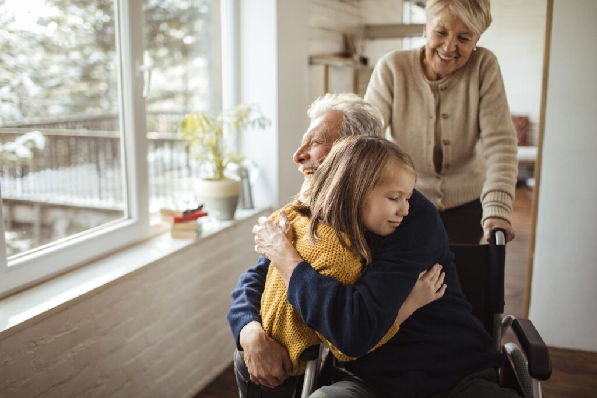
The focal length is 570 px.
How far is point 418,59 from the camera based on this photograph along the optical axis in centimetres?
200

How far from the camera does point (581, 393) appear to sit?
8.41 feet

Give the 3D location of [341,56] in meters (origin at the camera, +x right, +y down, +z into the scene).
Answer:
(0.30, -0.99, 3.96)

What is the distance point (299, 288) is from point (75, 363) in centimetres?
89

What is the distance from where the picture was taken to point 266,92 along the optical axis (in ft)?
9.68

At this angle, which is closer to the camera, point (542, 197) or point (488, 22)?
point (488, 22)

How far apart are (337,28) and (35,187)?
2.47m

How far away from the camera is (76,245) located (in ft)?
6.53

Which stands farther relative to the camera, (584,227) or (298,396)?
(584,227)

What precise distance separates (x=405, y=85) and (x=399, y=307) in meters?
1.01

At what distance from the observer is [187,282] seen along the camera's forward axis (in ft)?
7.69

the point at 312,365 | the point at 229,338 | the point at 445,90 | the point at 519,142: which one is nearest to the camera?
the point at 312,365

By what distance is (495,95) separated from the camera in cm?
192

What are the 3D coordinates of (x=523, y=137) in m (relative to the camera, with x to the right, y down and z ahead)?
(2.89, -0.80, 7.30)

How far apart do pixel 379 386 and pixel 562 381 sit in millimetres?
1718

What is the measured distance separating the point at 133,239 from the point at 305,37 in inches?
61.1

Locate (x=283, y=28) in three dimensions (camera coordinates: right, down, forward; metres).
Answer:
(-0.08, -0.88, 2.93)

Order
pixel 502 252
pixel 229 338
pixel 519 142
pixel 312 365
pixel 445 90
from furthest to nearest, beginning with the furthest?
1. pixel 519 142
2. pixel 229 338
3. pixel 445 90
4. pixel 502 252
5. pixel 312 365

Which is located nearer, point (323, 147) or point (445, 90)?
point (323, 147)

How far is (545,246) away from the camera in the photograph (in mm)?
2920

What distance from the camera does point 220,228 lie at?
2578mm

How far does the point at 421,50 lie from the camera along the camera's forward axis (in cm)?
201

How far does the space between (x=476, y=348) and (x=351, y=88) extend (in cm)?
311
